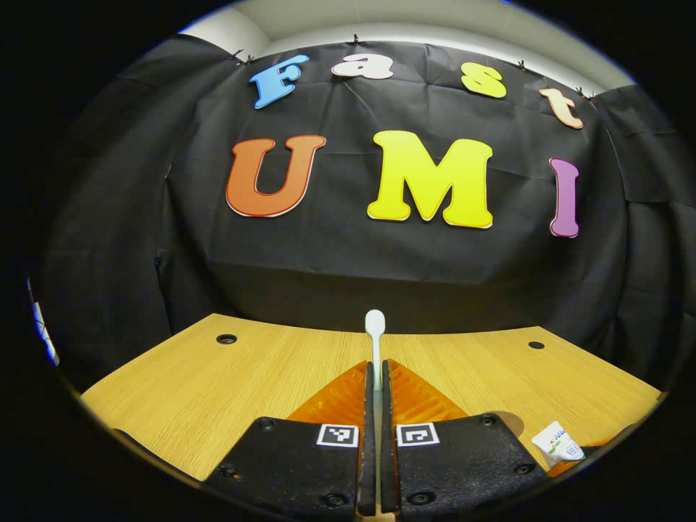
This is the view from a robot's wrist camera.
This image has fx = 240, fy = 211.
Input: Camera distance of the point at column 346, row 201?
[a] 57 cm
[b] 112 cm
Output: [a] 57 cm
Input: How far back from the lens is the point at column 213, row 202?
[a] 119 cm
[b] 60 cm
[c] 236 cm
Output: [b] 60 cm
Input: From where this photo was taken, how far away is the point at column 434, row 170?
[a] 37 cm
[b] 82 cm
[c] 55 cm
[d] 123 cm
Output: [c] 55 cm
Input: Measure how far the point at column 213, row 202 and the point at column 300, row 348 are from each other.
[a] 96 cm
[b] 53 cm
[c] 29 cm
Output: [b] 53 cm
